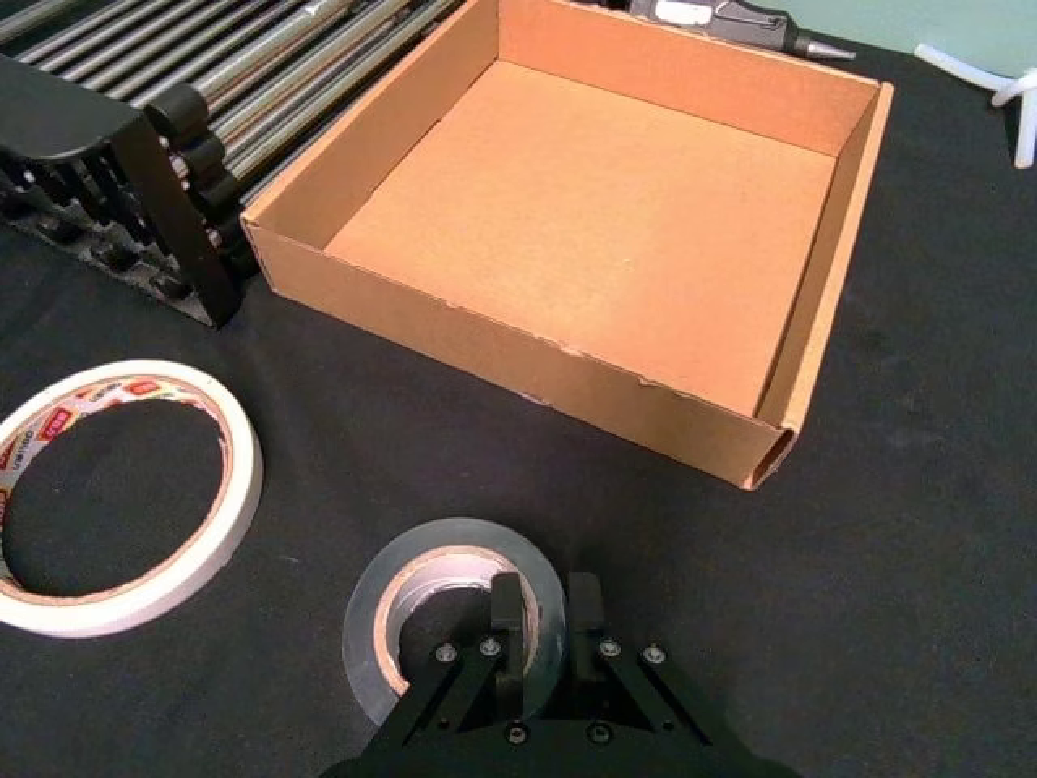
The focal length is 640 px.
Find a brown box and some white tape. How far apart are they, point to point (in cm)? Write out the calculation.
Brown box: at (535, 347), depth ≈ 20.4 cm
White tape: at (122, 488), depth ≈ 21.0 cm
Difference across the image ≈ 14.4 cm
Depth difference = 21.0 - 20.4 = 0.6 cm
Straight-line distance = √(difference across the image² + depth difference²) = √(14.4² + 0.6²) = 14.4 cm
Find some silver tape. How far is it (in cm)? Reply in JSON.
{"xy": [425, 571], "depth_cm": 18.5}
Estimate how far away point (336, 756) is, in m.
0.17
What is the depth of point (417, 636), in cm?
18.5
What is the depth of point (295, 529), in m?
0.20
